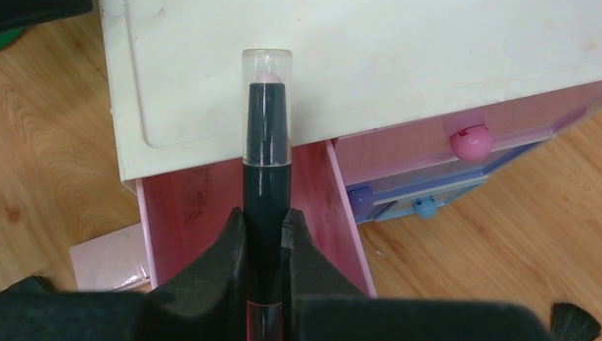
Question: For the spot at (x=590, y=49) and the spot at (x=117, y=185), whose distance to the camera is larger?
Answer: spot at (x=117, y=185)

Question: what's the real distance the spot at (x=590, y=49) to the spot at (x=205, y=104)
Answer in cm. Number only.
Answer: 16.1

Question: What depth does the camera see the spot at (x=205, y=104) at? Answer in cm. Number only.
Answer: 15.6

Question: How far from the spot at (x=172, y=248) is the spot at (x=65, y=286)? Answer in cm. Number only.
Answer: 24.4

Question: The spot at (x=65, y=286) is it farther from camera than the spot at (x=584, y=56)?
Answer: yes

Question: Give the 3D distance separating the spot at (x=117, y=185) and the spot at (x=461, y=269). Answer in cm. Number only.
Answer: 32.4

